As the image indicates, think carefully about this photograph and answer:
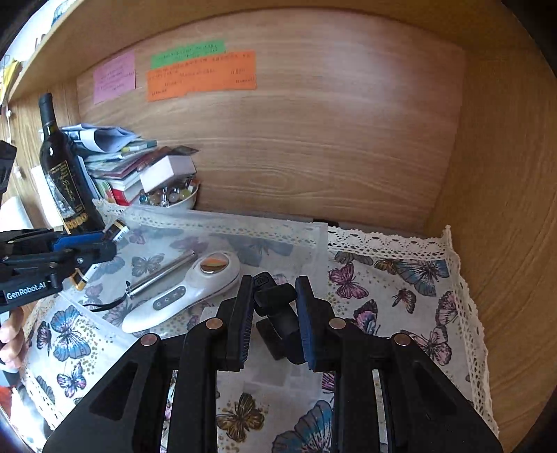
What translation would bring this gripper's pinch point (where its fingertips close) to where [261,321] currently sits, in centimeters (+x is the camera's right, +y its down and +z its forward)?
(-1.2, 5.1, 6.7)

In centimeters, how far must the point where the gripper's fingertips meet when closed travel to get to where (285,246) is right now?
16.5

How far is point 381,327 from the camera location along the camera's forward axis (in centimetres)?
19.1

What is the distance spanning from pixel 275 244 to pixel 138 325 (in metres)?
0.201

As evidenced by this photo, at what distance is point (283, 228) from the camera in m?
0.303

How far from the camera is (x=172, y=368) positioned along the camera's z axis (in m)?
0.063

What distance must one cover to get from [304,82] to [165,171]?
0.242 meters

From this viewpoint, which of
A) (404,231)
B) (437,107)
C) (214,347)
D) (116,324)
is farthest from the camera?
(404,231)

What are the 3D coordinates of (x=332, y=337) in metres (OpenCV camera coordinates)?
(0.023, 0.040, 0.072)

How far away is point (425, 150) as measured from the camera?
252 millimetres

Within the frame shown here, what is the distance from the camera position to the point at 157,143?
0.345 metres

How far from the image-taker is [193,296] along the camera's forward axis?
0.201 m

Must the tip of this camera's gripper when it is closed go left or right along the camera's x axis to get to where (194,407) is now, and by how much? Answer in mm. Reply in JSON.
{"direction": "left", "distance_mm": 22}

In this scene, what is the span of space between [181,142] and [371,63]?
13.04 inches

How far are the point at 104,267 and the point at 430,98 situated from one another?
1.755 feet

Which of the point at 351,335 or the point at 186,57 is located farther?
the point at 186,57

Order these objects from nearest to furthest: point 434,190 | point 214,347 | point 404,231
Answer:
point 214,347 → point 434,190 → point 404,231

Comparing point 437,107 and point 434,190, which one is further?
point 434,190

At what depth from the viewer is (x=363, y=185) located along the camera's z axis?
0.317m

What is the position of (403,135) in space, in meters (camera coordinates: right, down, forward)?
(0.192, -0.141, 0.251)

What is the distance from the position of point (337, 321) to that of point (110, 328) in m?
0.245

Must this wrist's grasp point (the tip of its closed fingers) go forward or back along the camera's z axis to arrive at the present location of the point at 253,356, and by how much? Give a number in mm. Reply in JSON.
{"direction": "forward", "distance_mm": 45}

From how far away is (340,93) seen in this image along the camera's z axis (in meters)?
0.242

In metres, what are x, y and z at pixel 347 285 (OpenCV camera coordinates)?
(0.089, 0.065, 0.239)

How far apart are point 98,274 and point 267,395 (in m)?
0.275

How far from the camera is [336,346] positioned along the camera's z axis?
69mm

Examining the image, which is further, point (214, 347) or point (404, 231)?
point (404, 231)
